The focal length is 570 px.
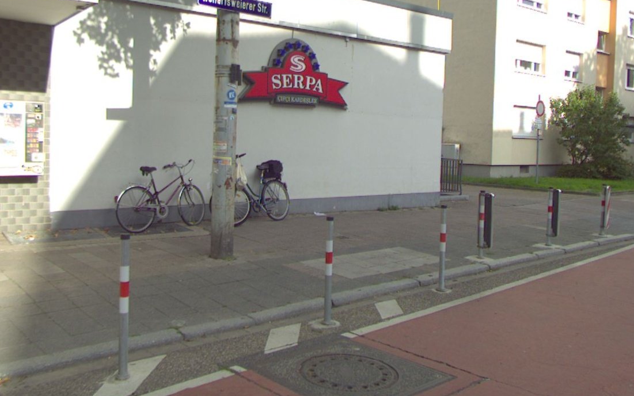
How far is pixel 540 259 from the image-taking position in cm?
870

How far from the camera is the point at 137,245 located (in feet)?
25.1

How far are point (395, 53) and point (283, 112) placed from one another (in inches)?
131

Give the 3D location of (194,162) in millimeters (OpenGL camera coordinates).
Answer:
(-2101, 587, -9564)

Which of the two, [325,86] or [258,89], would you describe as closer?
[258,89]

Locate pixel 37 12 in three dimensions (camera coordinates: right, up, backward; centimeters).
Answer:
(-377, 240, -722)

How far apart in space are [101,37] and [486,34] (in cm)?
1952

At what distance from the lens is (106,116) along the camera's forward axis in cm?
865

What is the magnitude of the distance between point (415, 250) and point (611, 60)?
27.8 meters

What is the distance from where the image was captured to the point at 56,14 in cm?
739

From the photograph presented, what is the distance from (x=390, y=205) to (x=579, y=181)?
40.9 ft

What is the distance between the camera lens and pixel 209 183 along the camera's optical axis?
718cm

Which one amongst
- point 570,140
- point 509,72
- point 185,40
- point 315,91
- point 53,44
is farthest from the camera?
point 570,140

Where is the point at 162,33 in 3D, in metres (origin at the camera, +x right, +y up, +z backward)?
(-2.56, 2.61, -9.08)

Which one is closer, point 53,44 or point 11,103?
point 11,103

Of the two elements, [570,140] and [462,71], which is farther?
[570,140]

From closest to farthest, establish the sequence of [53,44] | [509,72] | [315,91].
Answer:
[53,44]
[315,91]
[509,72]

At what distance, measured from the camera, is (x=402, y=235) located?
958 centimetres

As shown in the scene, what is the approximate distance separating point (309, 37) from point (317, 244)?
4571 millimetres

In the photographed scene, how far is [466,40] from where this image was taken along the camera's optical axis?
25.1 meters

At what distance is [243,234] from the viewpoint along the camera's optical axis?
8815 mm

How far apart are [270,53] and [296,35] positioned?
704 millimetres

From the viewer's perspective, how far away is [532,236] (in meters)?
10.5
